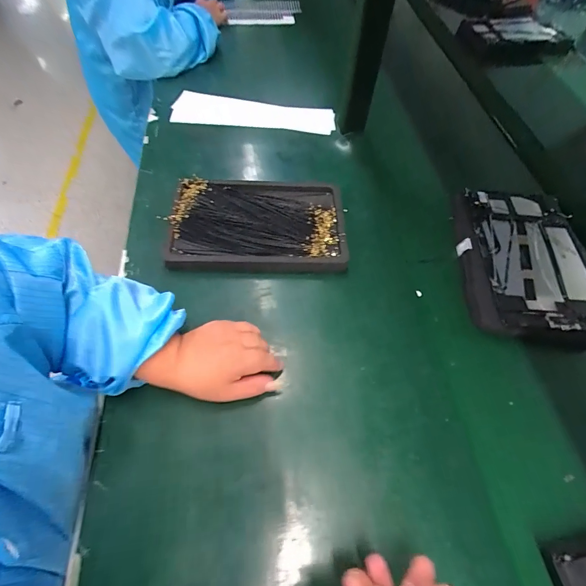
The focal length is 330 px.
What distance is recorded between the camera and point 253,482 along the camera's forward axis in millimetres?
328

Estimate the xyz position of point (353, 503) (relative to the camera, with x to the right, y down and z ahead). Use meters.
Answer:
(0.058, 0.204, 0.318)

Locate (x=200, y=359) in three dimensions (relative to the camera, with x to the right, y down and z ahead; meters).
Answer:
(-0.092, 0.066, 0.331)

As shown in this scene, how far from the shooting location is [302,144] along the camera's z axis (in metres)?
0.600

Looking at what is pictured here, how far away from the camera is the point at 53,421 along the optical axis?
0.257 metres

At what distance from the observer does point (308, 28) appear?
91.3 centimetres

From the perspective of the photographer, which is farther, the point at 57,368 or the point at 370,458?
the point at 370,458

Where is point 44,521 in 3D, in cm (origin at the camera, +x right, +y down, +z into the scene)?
(-18.9, 17.4, 25.0)

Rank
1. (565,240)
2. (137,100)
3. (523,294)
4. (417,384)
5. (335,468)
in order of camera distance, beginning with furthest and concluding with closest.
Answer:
(137,100) > (565,240) > (523,294) > (417,384) > (335,468)

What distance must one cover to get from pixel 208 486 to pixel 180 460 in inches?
1.51

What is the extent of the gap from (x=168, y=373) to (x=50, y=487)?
0.396 feet

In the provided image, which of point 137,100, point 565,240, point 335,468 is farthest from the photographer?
point 137,100

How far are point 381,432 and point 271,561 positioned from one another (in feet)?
0.514

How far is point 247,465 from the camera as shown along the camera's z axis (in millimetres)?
334

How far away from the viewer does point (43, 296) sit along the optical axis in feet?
0.895

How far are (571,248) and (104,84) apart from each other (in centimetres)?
106.4

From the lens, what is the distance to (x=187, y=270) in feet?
1.464

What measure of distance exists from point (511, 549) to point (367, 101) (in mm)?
610

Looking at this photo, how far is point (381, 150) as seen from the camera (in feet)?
2.250

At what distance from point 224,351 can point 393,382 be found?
0.647ft

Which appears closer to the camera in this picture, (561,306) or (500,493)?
(500,493)

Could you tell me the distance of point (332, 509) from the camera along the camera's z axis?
31.6 cm

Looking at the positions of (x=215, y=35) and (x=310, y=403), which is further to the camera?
(x=215, y=35)
